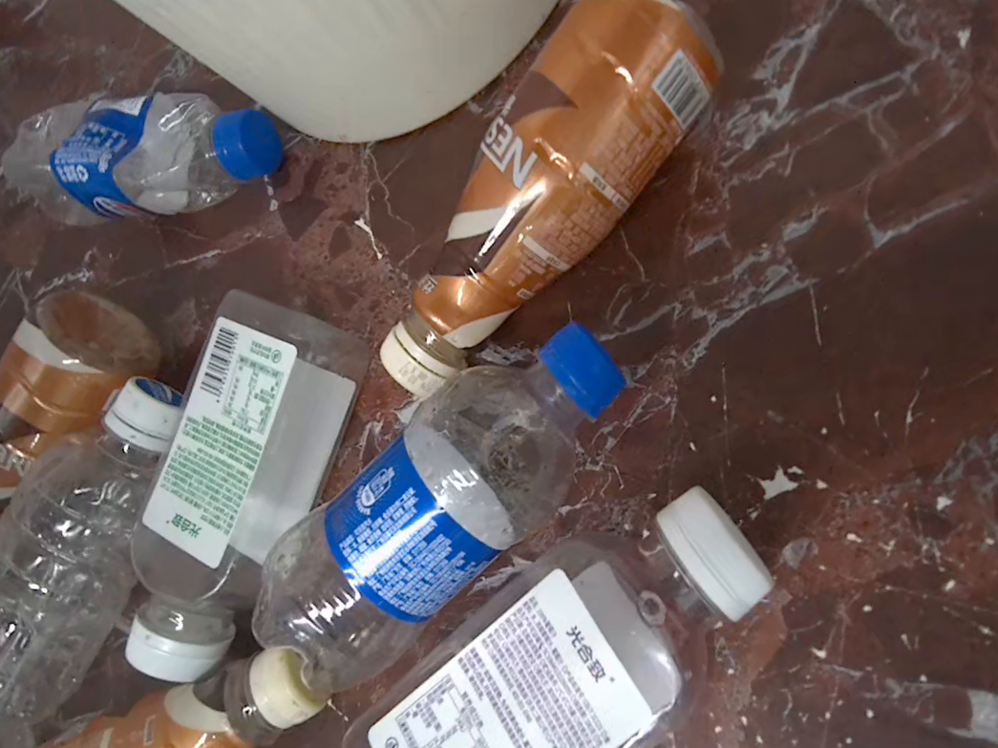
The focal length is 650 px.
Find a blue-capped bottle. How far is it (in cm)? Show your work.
Pixel: (463, 485)
Opposite edges: (282, 646), (606, 352)
Size in pixels = sqrt((606 - 282)**2 + (646 - 352)**2) = 438 px
Physical size ~ 15.6 cm
Depth = focal length * physical size / size in pixels = 650 * 15.6 / 438 = 23.2 cm
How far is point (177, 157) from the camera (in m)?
0.34
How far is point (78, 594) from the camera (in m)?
0.29
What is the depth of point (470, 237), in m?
0.24
